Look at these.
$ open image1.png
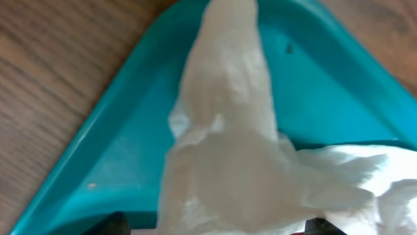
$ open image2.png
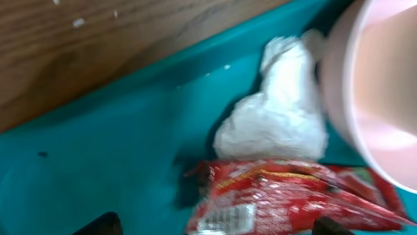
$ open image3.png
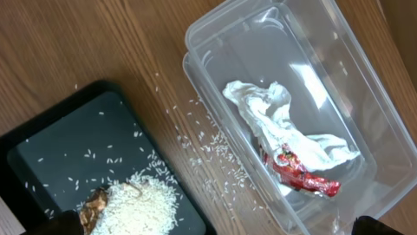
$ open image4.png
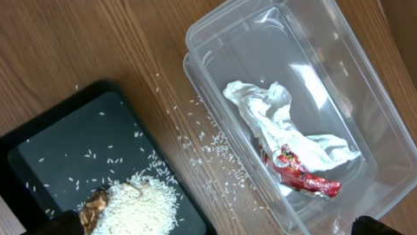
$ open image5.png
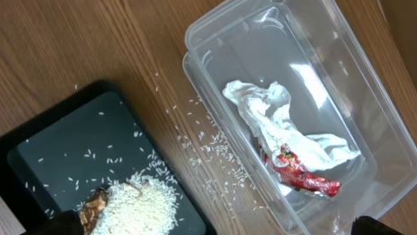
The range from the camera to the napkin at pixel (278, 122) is 37.3 cm.
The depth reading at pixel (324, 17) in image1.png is 11.4 cm.
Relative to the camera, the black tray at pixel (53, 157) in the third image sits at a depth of 38.1 cm.
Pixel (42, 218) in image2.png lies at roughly 15.5 cm from the camera.
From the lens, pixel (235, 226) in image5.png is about 41.7 cm away.
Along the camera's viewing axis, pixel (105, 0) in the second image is 14.3 cm out.
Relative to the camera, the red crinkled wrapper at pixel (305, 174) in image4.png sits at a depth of 40.0 cm.
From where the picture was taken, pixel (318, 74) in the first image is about 12.6 cm away.
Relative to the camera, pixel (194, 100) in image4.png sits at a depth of 41.5 cm.
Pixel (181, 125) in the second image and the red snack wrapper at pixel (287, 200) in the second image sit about 7.0 cm from each other.
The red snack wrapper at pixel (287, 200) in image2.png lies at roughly 14.4 cm from the camera.
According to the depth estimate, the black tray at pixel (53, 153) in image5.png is 37.9 cm from the camera.
